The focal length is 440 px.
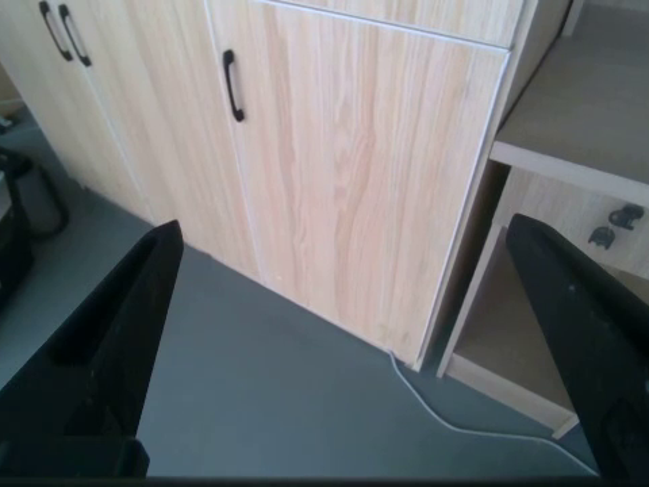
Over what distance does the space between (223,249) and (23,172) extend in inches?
34.70

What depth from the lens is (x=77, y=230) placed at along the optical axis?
1299 millimetres

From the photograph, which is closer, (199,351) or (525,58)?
(525,58)

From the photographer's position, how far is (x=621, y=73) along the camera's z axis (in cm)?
62.9

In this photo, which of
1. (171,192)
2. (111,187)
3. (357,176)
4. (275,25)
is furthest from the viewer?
(111,187)

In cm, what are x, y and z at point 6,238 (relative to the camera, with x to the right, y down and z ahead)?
(-84.4, -1.2, 112.0)

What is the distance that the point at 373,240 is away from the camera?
30.63 inches

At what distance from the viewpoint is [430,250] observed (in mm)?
729

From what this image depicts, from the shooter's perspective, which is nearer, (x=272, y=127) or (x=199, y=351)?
(x=272, y=127)

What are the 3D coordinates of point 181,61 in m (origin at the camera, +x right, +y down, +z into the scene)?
(-0.238, -0.303, 0.729)

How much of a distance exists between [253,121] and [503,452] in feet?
2.784

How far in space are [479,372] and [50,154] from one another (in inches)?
60.10

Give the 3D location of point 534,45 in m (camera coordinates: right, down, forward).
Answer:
(0.254, -0.239, 0.547)

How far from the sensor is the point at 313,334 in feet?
3.577

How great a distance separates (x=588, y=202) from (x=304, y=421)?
713 mm

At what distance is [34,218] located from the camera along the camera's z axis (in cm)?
134.1

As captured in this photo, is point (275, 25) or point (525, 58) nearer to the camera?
point (525, 58)

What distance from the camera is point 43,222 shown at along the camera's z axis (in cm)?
132.7

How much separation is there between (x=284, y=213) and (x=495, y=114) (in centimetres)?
43.7

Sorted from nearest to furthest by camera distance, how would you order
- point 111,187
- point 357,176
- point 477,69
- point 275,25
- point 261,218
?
1. point 477,69
2. point 275,25
3. point 357,176
4. point 261,218
5. point 111,187

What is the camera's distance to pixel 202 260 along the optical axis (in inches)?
48.49

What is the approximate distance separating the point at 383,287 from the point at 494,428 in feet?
1.386

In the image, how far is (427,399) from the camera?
3.301 feet
